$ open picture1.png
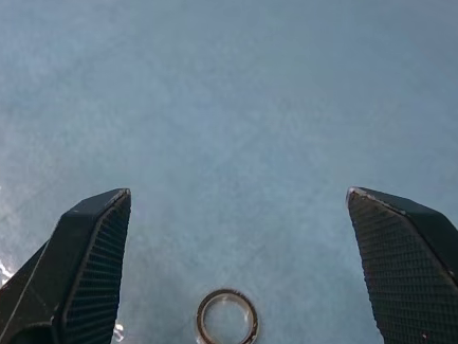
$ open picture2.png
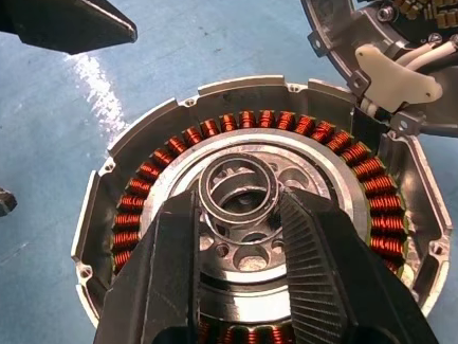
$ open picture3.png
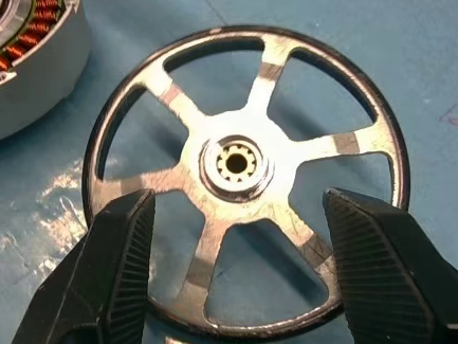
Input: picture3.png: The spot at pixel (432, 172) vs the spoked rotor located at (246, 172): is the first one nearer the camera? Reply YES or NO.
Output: NO
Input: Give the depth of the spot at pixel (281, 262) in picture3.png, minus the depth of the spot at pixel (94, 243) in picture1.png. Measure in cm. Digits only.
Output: 5.1
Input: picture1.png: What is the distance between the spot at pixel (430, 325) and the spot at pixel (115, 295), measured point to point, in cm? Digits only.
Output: 5.8
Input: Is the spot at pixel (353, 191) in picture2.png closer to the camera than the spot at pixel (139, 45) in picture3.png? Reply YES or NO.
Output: YES
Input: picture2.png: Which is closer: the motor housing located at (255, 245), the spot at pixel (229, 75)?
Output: motor housing located at (255, 245)
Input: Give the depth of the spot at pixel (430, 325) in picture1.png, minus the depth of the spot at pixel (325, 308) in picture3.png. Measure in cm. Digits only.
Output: -3.2
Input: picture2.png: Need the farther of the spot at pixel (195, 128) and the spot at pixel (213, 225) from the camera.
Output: spot at pixel (195, 128)
